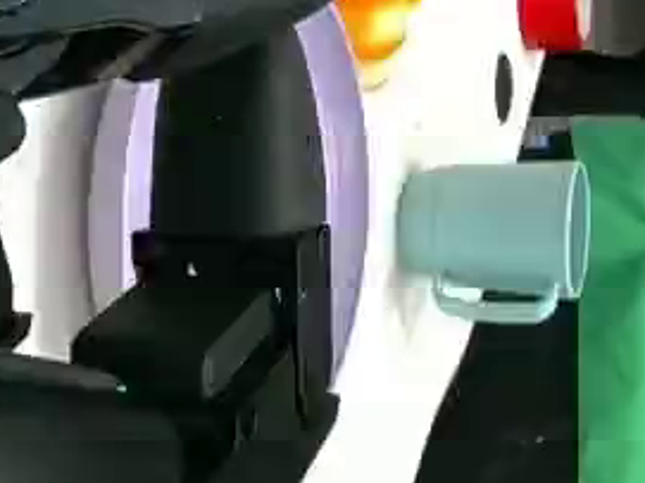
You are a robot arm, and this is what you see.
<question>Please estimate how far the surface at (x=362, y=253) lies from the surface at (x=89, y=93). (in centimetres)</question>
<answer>19.3</answer>
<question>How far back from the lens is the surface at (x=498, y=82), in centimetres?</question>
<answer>73.7</answer>
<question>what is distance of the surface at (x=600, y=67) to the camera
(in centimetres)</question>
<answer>141.2</answer>
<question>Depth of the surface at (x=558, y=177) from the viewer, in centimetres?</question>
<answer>53.0</answer>
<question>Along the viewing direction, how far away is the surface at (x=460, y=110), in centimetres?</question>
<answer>65.1</answer>
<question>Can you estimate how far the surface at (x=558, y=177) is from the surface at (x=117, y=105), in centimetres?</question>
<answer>32.8</answer>
